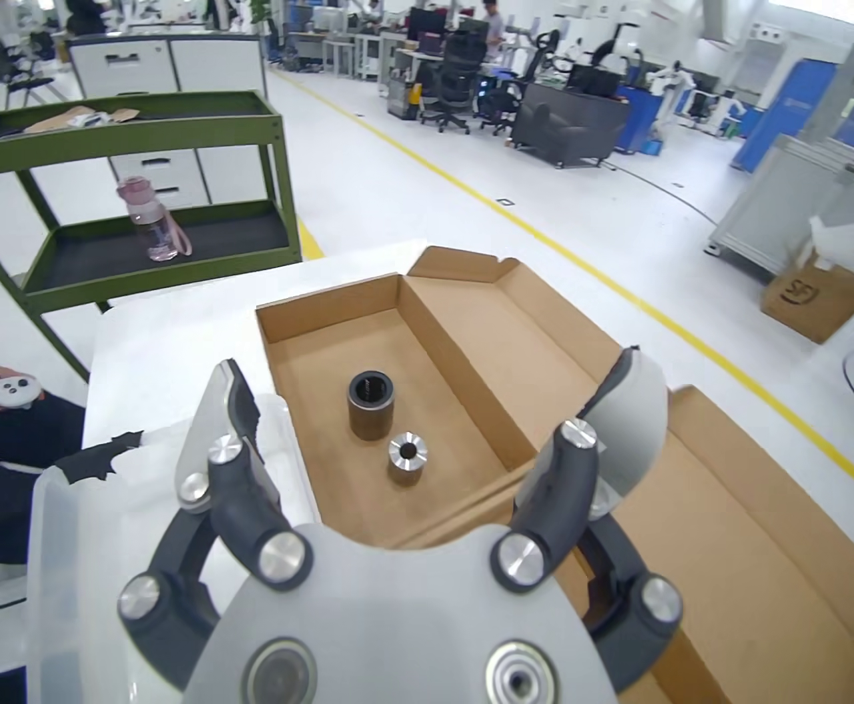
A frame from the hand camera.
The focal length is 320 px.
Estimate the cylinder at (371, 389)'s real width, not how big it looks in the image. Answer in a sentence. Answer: The estimated width of the cylinder at (371, 389) is 4.6 centimetres.
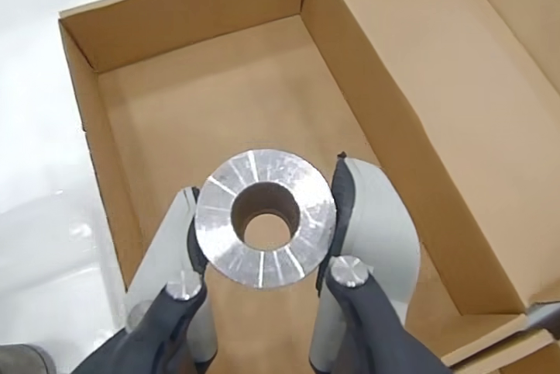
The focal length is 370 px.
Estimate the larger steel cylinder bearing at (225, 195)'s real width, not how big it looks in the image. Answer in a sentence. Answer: The estimated width of the larger steel cylinder bearing at (225, 195) is 4.1 centimetres.
